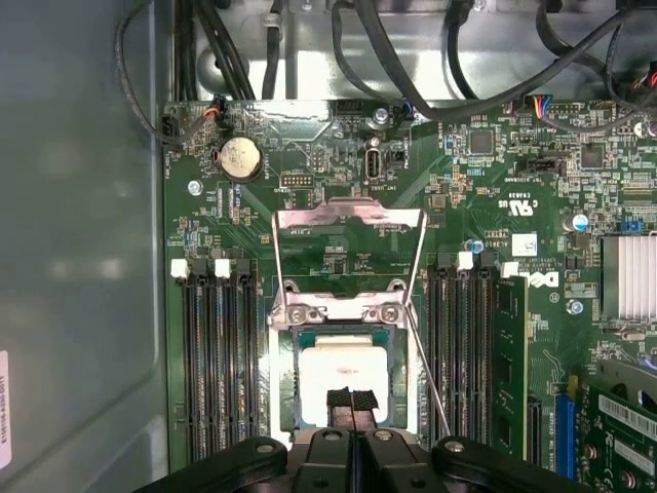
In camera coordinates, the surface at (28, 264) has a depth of 115 mm.
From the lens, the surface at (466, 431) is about 212 mm away.
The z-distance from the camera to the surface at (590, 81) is 223 mm.
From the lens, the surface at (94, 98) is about 151 mm away.
